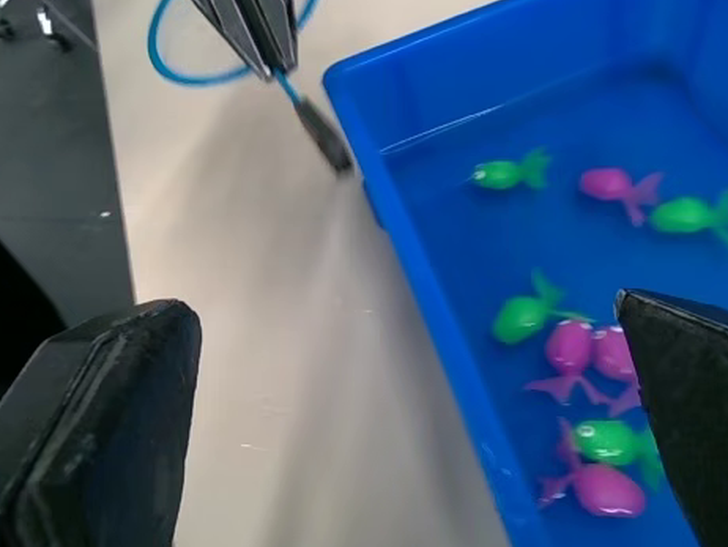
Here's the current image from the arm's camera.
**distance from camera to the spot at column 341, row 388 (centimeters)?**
Approximately 29.1 cm.

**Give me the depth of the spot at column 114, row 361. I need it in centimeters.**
That's 6.9 cm.

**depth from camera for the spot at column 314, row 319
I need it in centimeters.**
Roughly 31.8 cm from the viewpoint.

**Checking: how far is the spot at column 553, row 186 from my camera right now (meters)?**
Its depth is about 0.299 m.

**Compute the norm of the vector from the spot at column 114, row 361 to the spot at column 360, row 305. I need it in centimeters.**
approx 24.4 cm

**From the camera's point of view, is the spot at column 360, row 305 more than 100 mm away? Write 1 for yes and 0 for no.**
1

